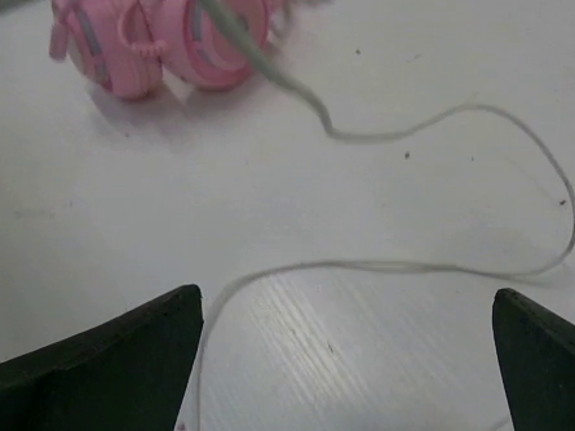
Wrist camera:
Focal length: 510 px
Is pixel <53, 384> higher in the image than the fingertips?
no
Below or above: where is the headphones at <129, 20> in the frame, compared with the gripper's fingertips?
above
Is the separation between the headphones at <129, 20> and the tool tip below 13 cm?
no
